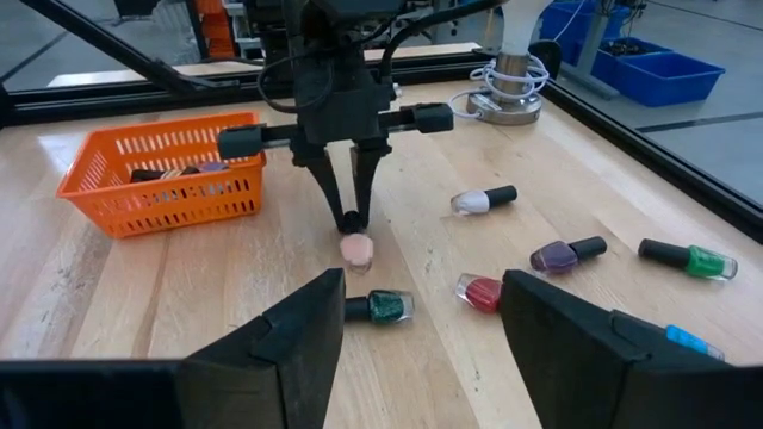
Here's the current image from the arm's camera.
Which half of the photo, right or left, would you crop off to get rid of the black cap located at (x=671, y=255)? Right.
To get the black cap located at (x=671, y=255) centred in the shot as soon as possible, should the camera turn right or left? Right.
